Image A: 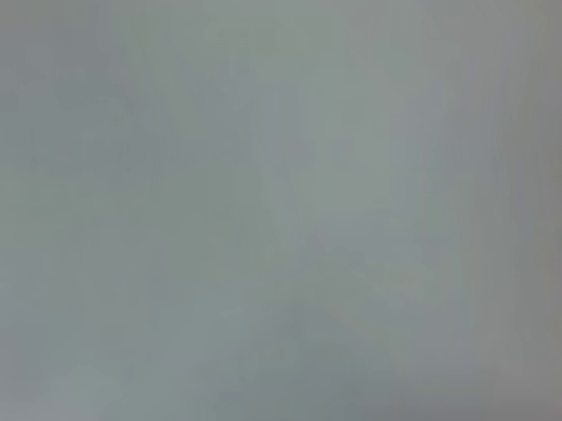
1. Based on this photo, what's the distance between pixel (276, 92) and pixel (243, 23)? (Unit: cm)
about 1.6 cm
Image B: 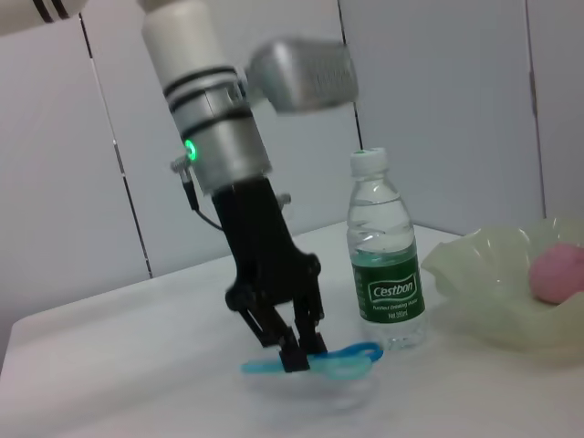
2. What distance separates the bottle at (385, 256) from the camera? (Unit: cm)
about 47.2 cm
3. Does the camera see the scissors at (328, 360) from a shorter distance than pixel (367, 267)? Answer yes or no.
yes
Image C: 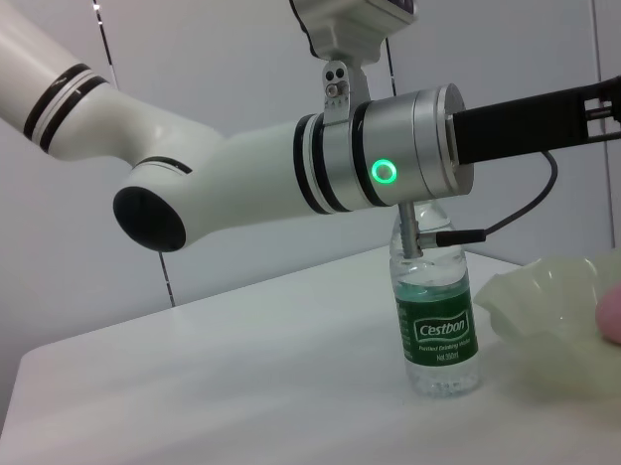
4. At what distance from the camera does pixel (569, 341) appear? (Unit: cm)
about 52.2 cm
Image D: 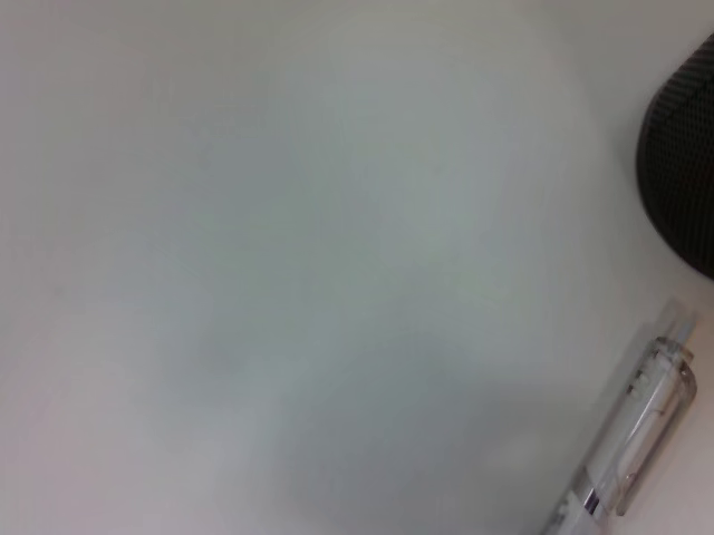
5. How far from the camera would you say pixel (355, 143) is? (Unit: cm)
about 20.9 cm
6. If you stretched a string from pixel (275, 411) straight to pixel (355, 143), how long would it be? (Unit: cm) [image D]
about 8.5 cm
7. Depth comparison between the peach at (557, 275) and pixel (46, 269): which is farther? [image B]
pixel (46, 269)
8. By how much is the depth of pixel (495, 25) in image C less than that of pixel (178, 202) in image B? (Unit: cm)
19.2 cm
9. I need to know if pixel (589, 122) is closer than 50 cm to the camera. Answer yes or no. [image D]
yes
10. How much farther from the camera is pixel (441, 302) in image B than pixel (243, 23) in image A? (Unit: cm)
36.4 cm
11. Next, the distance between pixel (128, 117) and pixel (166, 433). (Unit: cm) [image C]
about 26.4 cm
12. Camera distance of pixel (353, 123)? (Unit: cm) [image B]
about 97.2 cm
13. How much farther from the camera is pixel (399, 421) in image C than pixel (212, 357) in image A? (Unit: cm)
25.5 cm
